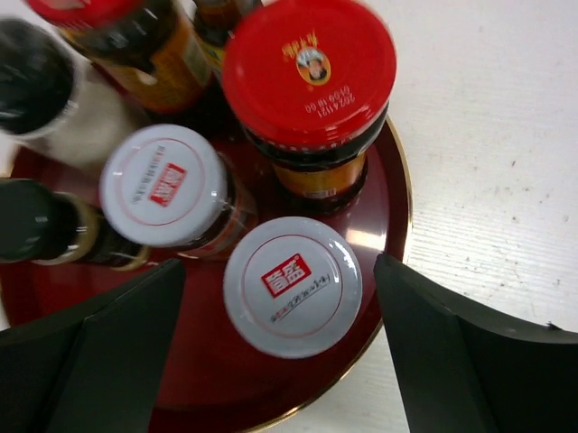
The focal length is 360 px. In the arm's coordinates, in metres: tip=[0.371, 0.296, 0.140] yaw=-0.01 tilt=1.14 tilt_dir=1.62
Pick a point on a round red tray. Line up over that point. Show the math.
Round red tray: pixel (221, 385)
Going straight down, the gripper lands at: (282, 268)
Gap right in the image ≈ -0.058 m
Gap up in the image ≈ -0.066 m
Image right, in the arm's axes = (cos(yaw), sin(yaw)) = (cos(-0.01), sin(-0.01)) = (1.000, -0.010)
Image up, in the arm's axes = (-sin(yaw), cos(yaw)) = (0.010, 1.000)
Move = gap right × image right + gap up × image up = -0.058 × (1.000, -0.010) + (-0.066) × (0.010, 1.000) = (-0.059, -0.065) m
Goal = tip + move = (0.371, 0.296) + (-0.059, -0.065) = (0.312, 0.231) m
Length of the move = √((-0.059)² + (-0.065)²) = 0.088 m
Lined up before moving (within 0.02 m)? 0.088 ≥ 0.02, so no
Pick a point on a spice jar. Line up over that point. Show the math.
Spice jar: pixel (172, 196)
Going straight down, the gripper lands at: (282, 268)
Gap right in the image ≈ -0.052 m
Gap up in the image ≈ 0.036 m
Image right, in the arm's axes = (cos(yaw), sin(yaw)) = (cos(-0.01), sin(-0.01)) = (1.000, -0.010)
Image up, in the arm's axes = (-sin(yaw), cos(yaw)) = (0.010, 1.000)
Move = gap right × image right + gap up × image up = -0.052 × (1.000, -0.010) + 0.036 × (0.010, 1.000) = (-0.052, 0.037) m
Goal = tip + move = (0.371, 0.296) + (-0.052, 0.037) = (0.319, 0.333) m
Length of the move = √((-0.052)² + 0.037²) = 0.064 m
Lined up before moving (within 0.02 m)? 0.064 ≥ 0.02, so no
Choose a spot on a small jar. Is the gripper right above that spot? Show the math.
Small jar: pixel (60, 110)
Going straight down, the gripper lands at: (282, 268)
Gap right in the image ≈ -0.123 m
Gap up in the image ≈ 0.091 m
Image right, in the arm's axes = (cos(yaw), sin(yaw)) = (cos(-0.01), sin(-0.01)) = (1.000, -0.010)
Image up, in the arm's axes = (-sin(yaw), cos(yaw)) = (0.010, 1.000)
Move = gap right × image right + gap up × image up = -0.123 × (1.000, -0.010) + 0.091 × (0.010, 1.000) = (-0.122, 0.092) m
Goal = tip + move = (0.371, 0.296) + (-0.122, 0.092) = (0.249, 0.388) m
Length of the move = √((-0.122)² + 0.092²) = 0.153 m
Lined up (within 0.02 m)? 0.153 ≥ 0.02, so no
